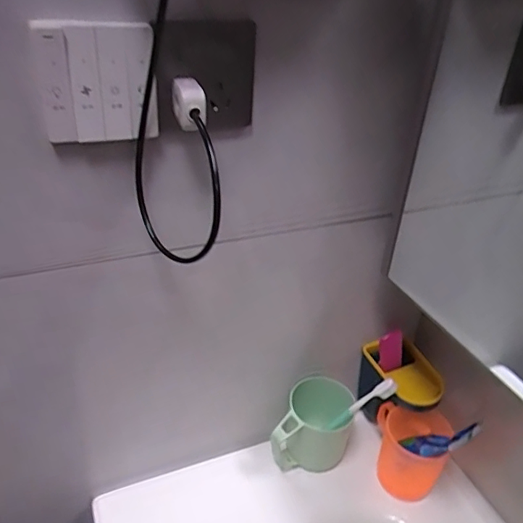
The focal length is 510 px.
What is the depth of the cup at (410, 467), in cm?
66.4
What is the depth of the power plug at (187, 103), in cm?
39.6
